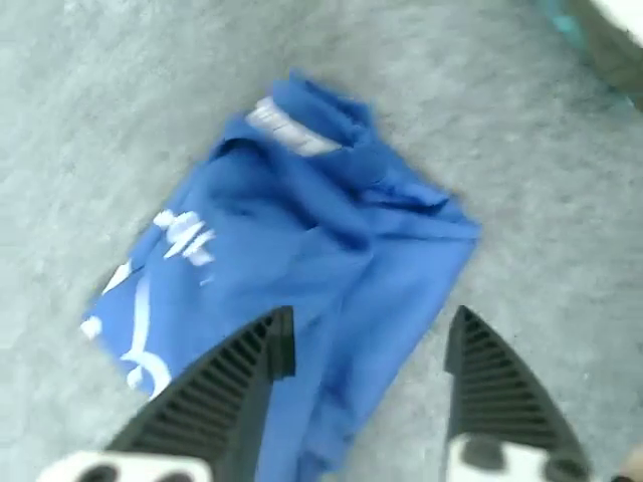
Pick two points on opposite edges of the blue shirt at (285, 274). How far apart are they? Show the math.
Real size ≈ 13.8 cm
Edge pixels: (175, 190), (402, 363)
Apparent size = √((402 - 175)² + (363 - 190)²) = 285 px
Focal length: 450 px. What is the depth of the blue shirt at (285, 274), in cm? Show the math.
Depth = focal length · real size / apparent size = 450 · 13.8 / 285 = 21.8 cm
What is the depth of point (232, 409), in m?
0.092
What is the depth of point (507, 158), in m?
0.220
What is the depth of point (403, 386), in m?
0.230
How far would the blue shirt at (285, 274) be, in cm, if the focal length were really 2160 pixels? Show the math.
Depth = focal length · real size / apparent size = 2160 · 13.8 / 285 = 104.6 cm
